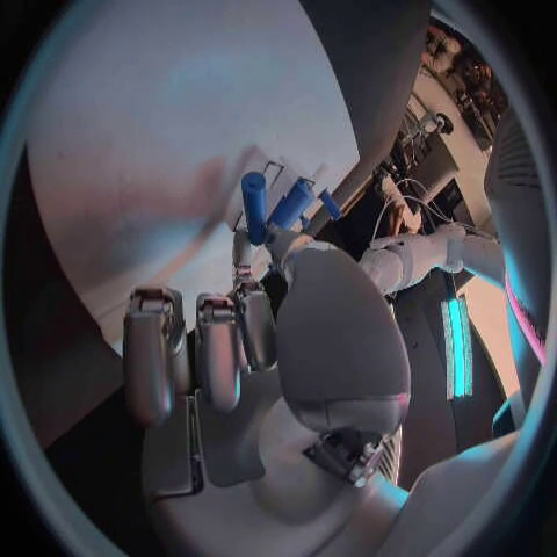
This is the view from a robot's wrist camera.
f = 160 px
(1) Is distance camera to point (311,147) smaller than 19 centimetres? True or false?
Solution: True
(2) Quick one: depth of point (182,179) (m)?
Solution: Approx. 0.067 metres
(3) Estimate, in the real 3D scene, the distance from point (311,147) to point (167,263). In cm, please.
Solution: Approx. 15.0 centimetres
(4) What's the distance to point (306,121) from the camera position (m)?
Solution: Approx. 0.094 metres
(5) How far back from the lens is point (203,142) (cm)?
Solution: Approx. 6.0 centimetres
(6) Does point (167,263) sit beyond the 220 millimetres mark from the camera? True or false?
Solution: False
